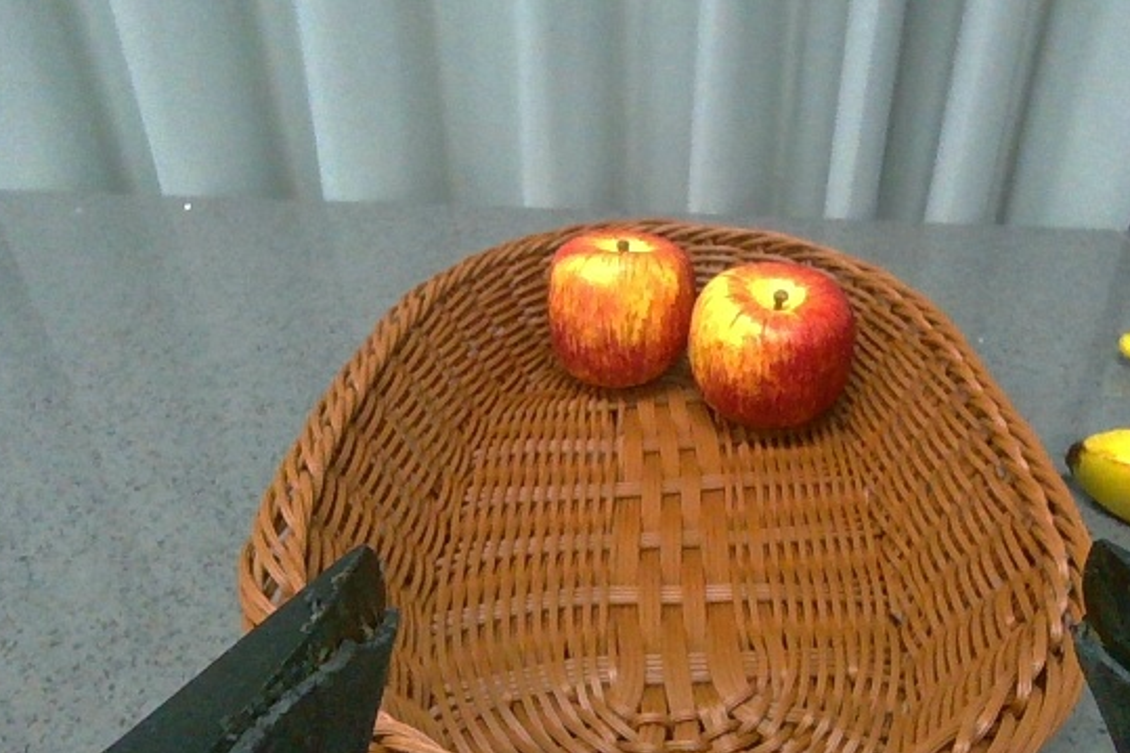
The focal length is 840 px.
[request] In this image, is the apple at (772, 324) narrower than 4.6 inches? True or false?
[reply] true
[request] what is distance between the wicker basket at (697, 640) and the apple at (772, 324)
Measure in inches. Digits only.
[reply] 5.0
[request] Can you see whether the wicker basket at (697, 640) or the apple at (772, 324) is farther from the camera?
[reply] apple
